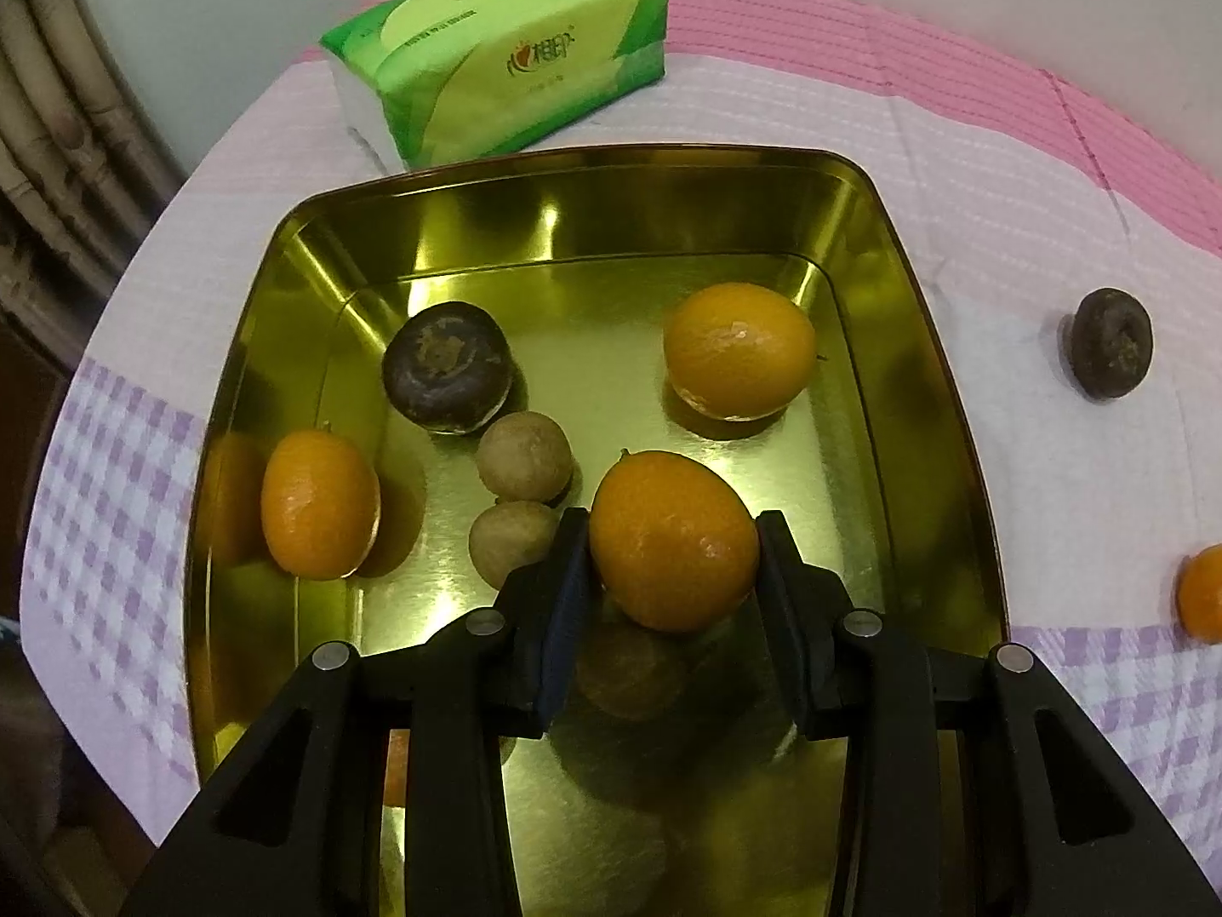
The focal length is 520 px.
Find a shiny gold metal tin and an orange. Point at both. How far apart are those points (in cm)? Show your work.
Shiny gold metal tin: pixel (694, 807), depth ~ 10.3 cm
Orange: pixel (737, 342), depth ~ 12.5 cm
Offset across the image ~ 11.9 cm
Depth offset = 12.5 - 10.3 = 2.2 cm
Straight-line distance = sqrt(offset across the image**2 + depth offset**2) = sqrt(11.9**2 + 2.2**2) = 12.1 cm
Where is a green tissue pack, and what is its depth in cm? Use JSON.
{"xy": [496, 54], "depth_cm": 15.5}
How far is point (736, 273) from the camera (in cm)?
17.0
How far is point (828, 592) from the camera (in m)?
0.086
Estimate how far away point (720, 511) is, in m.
0.101
